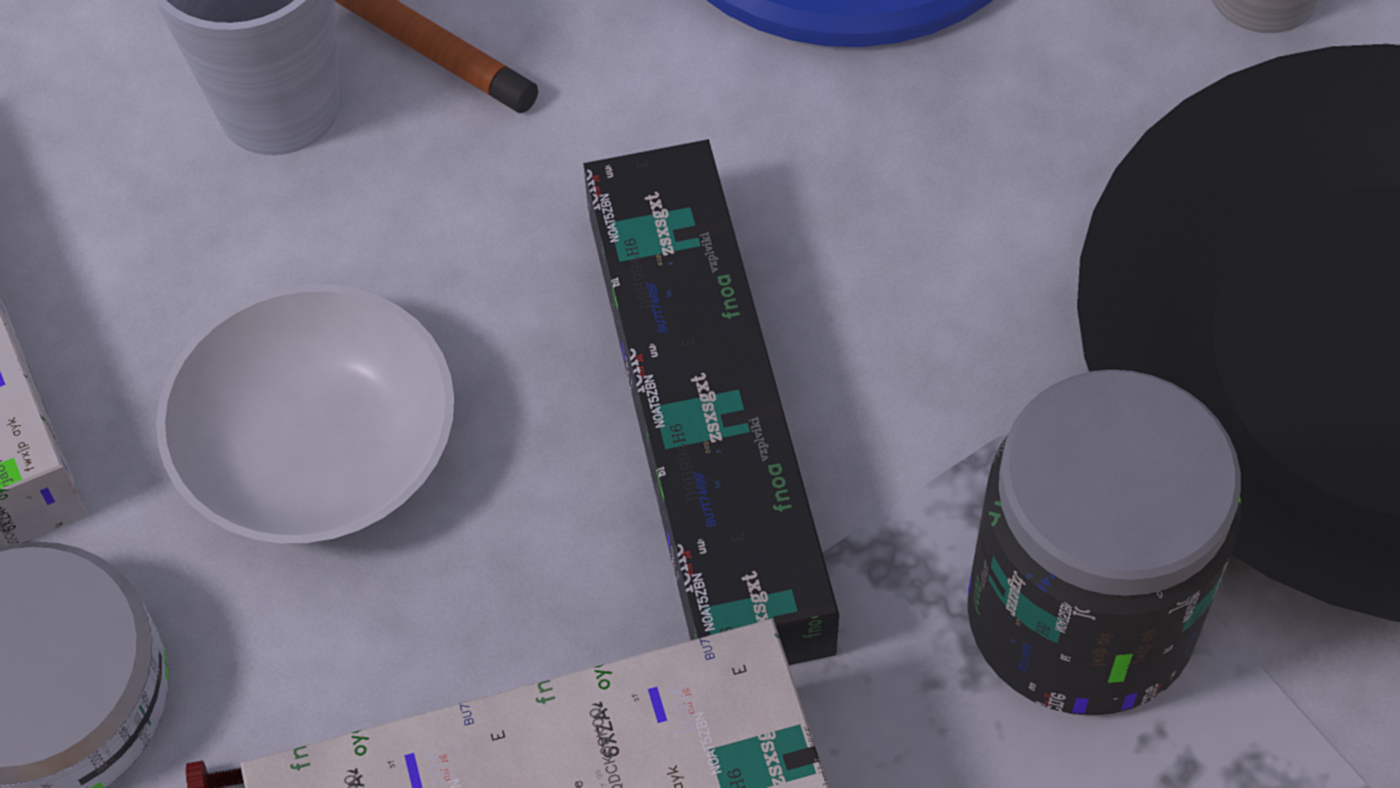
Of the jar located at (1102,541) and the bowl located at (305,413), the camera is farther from the bowl.
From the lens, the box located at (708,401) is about 829 millimetres away.
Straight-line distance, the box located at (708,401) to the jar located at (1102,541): 163 millimetres.
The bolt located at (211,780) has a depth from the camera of 792 millimetres.
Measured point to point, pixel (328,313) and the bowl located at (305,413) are 36 millimetres apart.
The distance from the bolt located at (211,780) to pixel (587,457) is 171 millimetres.
